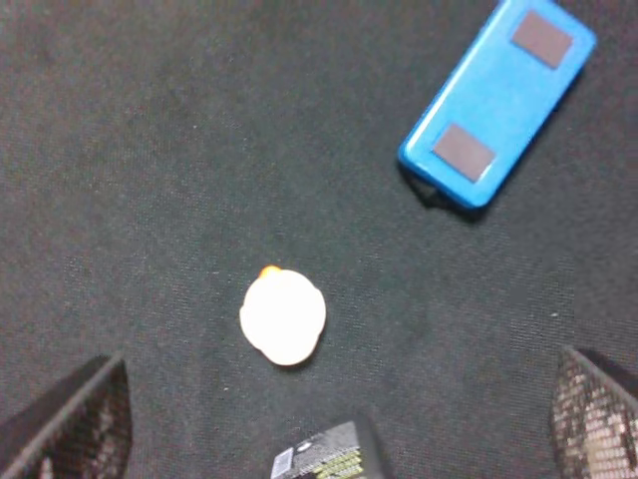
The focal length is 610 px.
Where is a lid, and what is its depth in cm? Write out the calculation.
Pixel: (284, 317)
Endpoints: (263, 354), (303, 275)
Apparent span = √((303 - 263)² + (354 - 275)²) = 89 px
Real span ≈ 4.8 cm
Distance = focal length · real span / apparent span = 610 · 4.8 / 89 = 32.9 cm
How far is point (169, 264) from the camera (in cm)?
34.4
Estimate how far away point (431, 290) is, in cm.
34.4
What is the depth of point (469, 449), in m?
0.345
